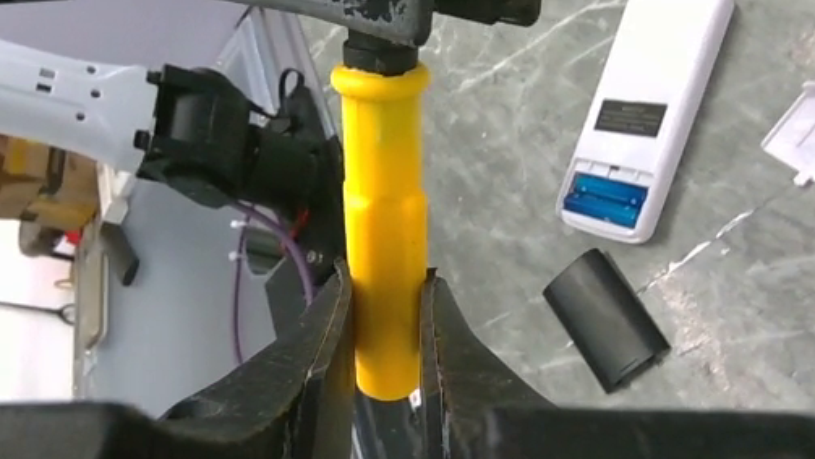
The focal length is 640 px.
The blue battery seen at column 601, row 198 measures 2.1 cm across.
